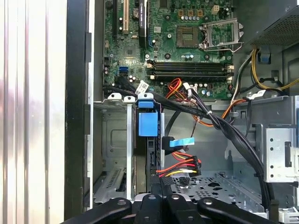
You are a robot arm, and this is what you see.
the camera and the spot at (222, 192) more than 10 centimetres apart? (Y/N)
Y
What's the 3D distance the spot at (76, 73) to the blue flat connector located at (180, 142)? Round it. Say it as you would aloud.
thirteen centimetres
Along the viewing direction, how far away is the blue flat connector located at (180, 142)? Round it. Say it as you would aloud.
nineteen centimetres
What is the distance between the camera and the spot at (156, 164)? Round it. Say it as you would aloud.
twenty-one centimetres
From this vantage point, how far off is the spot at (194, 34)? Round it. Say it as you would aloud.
thirty-five centimetres
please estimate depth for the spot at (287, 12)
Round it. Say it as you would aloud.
twenty-three centimetres
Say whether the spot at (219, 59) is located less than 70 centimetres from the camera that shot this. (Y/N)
Y
